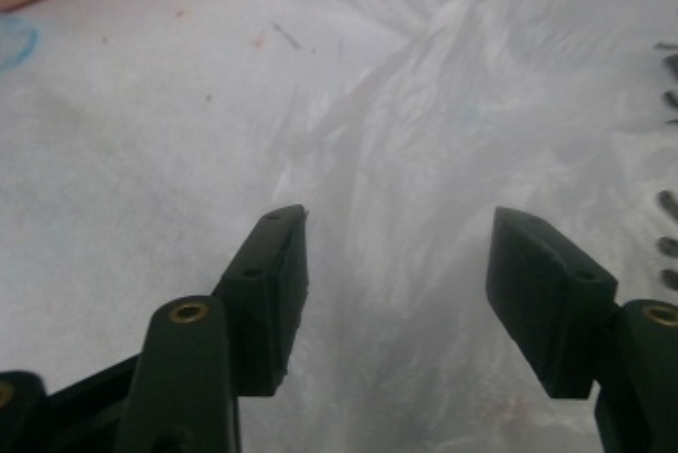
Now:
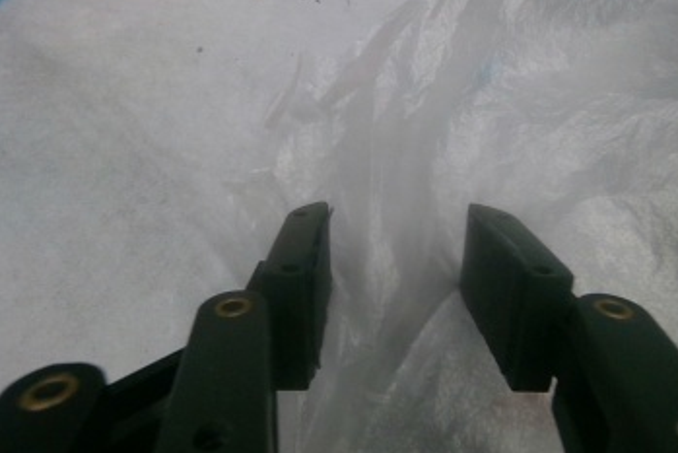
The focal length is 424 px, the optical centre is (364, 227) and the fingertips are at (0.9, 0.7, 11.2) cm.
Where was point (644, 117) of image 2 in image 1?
[611, 149]
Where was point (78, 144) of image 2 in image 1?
[101, 187]
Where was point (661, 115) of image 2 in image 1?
[625, 148]
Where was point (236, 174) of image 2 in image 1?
[244, 210]
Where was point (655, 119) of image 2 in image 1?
[620, 151]
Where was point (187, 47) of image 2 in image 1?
[197, 96]
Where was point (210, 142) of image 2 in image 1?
[220, 183]
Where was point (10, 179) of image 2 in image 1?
[41, 220]
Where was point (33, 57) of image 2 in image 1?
[58, 107]
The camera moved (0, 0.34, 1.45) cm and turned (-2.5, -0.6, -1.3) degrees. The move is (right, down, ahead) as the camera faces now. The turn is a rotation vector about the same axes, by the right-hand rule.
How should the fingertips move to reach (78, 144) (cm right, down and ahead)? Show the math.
In image 1: (101, 187)
Lens distortion: small
Without the rotation = (101, 187) rotated by (2.5, 0.6, 1.3) degrees = (107, 163)
Shift in x = 107 − 78 = 29 px
Pixels from centre = 107 − 364 = -257 px
Depth = (focal length × move right − pixels from centre × move ahead) / shift = (424 × 0 − (-257) × 1.45) / 29 = (0 − (-372.65)) / 29 = 372.65 / 29 = 12.8 cm
Right of the camera = (x − centre x) × depth / focal length = (78 − 364) × 12.8 / 424 = -8.6 cm
Down from the camera = (y − centre y) × depth / focal length = (144 − 227) × 12.8 / 424 = -2.5 cm
From the fingertips = (right, down, depth) − fingertips = (-8.6, -2.5, 12.8) − (0.9, 0.7, 11.2) = (-9.5, -3.2, 1.6) cm
Would closing now pinch that exact spot? no
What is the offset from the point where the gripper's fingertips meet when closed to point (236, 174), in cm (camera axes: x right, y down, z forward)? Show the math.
In image 1: (244, 210)
Lens distortion: small
Without the rotation = (244, 210) rotated by (2.5, 0.6, 1.3) degrees = (249, 189)
Shift in y = 189 − 174 = 15 px
Pixels from centre = 189 − 227 = -38 px
Depth = (focal length × move down − pixels from centre × move ahead) / shift = (424 × 0.34 − (-38) × 1.45) / 15 = (144.16 − (-55.1)) / 15 = 199.26 / 15 = 13.3 cm
Right of the camera = (x − centre x) × depth / focal length = (236 − 364) × 13.3 / 424 = -4.0 cm
Down from the camera = (y − centre y) × depth / focal length = (174 − 227) × 13.3 / 424 = -1.7 cm
From the fingertips = (right, down, depth) − fingertips = (-4.0, -1.7, 13.3) − (0.9, 0.7, 11.2) = (-4.9, -2.4, 2.1) cm
Would closing now pinch that exact spot? no
